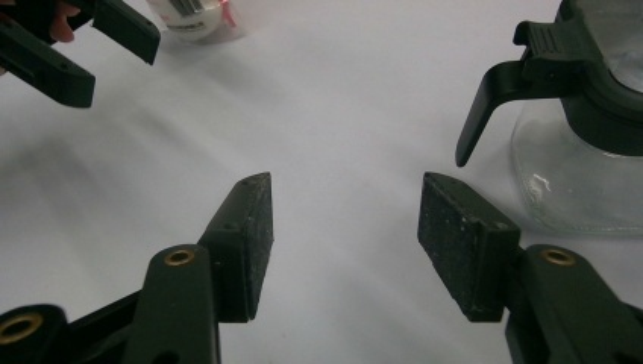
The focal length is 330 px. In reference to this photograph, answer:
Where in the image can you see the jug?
(584, 152)

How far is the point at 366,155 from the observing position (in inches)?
8.59

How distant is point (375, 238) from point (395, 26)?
7.93 inches

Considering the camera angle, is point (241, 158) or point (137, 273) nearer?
point (137, 273)

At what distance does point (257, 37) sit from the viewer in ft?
1.087

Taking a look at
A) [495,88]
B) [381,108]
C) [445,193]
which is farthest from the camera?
[381,108]

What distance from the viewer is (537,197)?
0.576 feet

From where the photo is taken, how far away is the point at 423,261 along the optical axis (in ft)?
0.562

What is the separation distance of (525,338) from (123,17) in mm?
246

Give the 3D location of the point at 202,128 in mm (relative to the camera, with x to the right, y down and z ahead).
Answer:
(-98, -44, 273)

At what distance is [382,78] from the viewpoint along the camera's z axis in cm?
25.6

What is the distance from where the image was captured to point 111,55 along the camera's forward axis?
38.1 cm

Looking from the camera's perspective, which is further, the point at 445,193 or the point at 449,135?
the point at 449,135

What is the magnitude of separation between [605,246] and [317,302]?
14.2 centimetres

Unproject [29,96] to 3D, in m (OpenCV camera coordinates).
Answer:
(-0.336, -0.098, 0.378)

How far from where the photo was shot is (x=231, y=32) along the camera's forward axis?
346 millimetres

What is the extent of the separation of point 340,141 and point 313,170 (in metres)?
0.029

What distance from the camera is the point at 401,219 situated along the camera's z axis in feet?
0.615
